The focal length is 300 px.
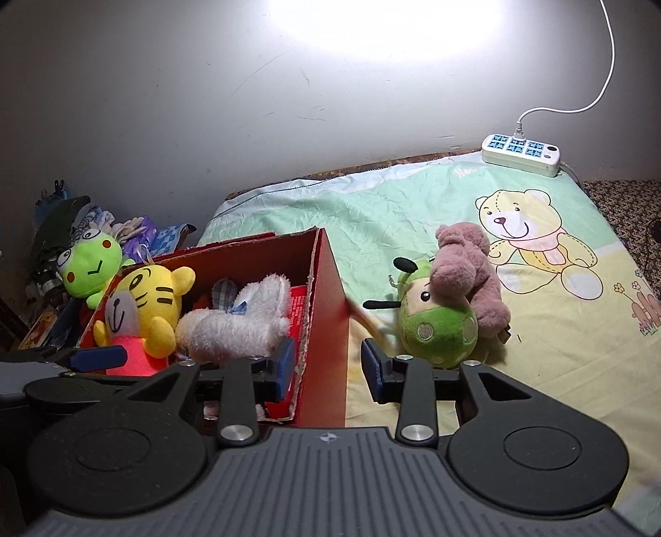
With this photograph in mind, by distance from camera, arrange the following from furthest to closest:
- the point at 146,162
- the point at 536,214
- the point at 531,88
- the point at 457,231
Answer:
the point at 146,162, the point at 531,88, the point at 536,214, the point at 457,231

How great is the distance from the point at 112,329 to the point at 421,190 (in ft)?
1.706

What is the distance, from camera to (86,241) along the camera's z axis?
1.462 ft

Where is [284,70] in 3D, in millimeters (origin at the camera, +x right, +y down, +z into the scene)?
(-93, -406, 536)

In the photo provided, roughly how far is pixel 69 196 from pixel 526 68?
53.11 inches

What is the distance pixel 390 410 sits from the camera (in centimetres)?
27.9

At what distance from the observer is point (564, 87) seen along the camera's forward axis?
18.52 inches

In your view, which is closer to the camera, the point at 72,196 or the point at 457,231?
the point at 457,231

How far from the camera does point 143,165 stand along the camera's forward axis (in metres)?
0.685

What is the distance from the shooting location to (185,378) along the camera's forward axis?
0.078 meters

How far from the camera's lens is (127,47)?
1.506 feet

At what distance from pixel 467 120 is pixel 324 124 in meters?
0.320

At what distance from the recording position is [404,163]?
0.631 metres

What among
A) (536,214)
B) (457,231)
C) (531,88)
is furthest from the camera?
(531,88)

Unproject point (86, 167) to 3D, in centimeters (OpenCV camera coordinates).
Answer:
(-73.4, -30.4, 67.9)

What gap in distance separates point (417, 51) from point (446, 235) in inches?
17.37

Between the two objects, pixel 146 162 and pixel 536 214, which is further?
pixel 146 162

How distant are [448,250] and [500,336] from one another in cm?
10.4

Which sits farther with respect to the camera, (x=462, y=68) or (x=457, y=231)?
(x=462, y=68)

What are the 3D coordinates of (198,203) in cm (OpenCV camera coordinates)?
(-35.4, -17.7, 77.0)

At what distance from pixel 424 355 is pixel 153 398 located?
24.7 cm

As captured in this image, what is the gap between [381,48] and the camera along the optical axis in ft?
1.614

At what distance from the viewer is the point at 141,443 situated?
0.152 ft
